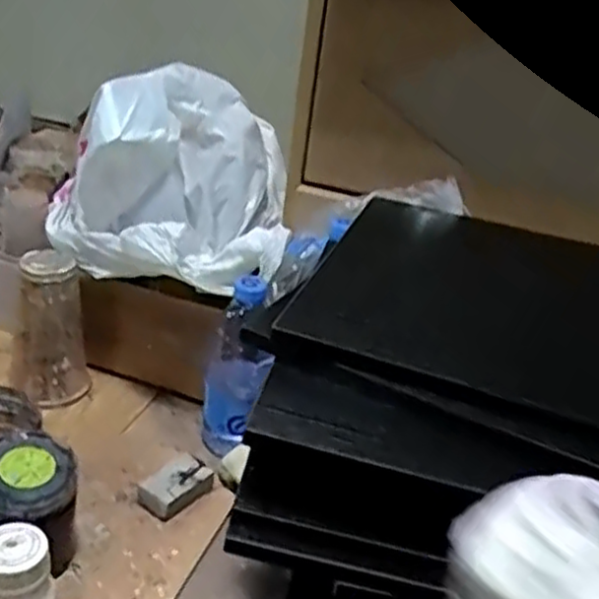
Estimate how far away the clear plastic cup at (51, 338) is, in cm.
83.7
